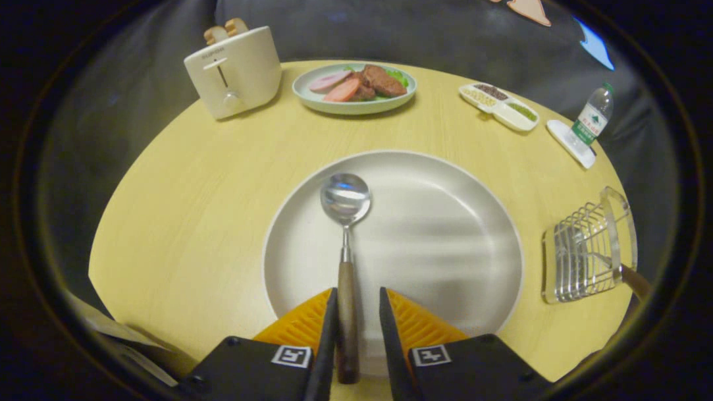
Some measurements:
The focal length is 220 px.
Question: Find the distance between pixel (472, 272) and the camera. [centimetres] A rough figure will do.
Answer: 16 cm

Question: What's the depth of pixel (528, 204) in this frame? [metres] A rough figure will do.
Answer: 0.21 m

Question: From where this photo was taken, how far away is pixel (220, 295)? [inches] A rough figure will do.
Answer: 7 in

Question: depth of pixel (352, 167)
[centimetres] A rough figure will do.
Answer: 21 cm

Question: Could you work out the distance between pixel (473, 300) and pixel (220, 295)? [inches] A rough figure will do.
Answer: 9 in

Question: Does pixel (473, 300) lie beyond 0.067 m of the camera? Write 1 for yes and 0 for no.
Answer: 1

